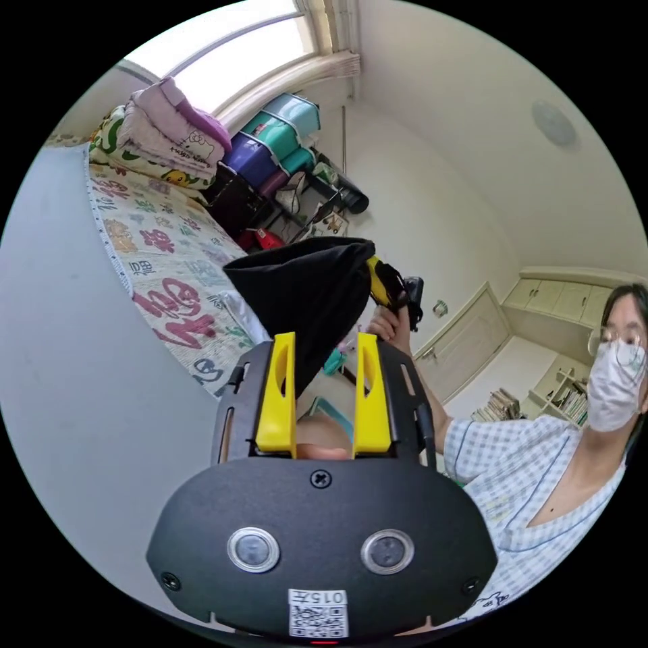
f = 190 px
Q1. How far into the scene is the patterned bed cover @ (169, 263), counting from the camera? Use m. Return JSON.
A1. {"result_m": 0.47}

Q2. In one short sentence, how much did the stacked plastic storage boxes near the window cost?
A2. The photo can't tell me what the boxes cost.

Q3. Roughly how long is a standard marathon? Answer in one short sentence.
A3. A standard marathon is about 42.2 kilometres long.

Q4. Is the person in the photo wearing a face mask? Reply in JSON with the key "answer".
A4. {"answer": "yes"}

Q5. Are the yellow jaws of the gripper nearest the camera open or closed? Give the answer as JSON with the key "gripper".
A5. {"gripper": "open"}

